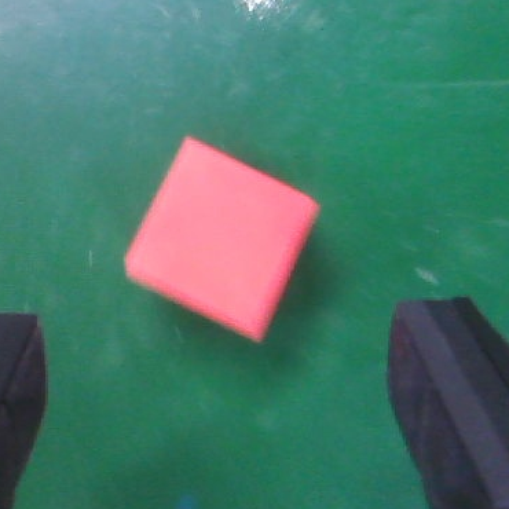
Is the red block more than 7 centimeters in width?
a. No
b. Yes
a
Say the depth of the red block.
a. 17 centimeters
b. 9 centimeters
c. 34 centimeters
a
